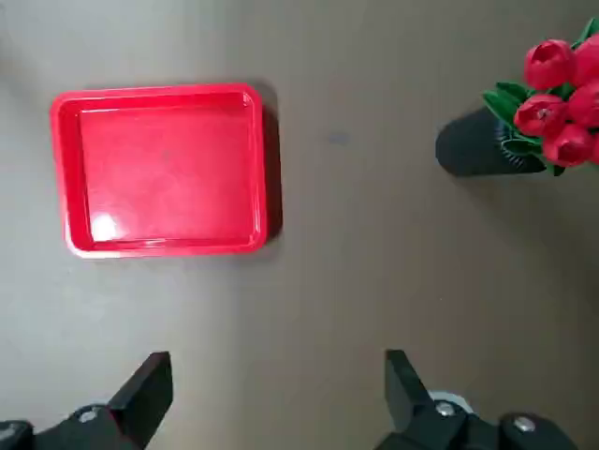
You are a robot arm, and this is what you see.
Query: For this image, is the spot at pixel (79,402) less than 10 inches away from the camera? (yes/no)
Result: no
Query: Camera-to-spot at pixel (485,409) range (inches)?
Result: 25.1 inches
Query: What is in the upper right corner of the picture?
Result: Red flowers in a dark vase
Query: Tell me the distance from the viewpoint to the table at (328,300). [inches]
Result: 24.4 inches
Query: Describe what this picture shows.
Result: A red rectangular tray and a dark vase of red flowers sit on a plain greyish surface, with two black gripper fingers at the bottom edge.
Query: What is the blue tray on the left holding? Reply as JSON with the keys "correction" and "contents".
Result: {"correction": "The tray is red, not blue.", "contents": "nothing, it looks empty"}
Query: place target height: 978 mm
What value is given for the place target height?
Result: The place target height is 978 mm.
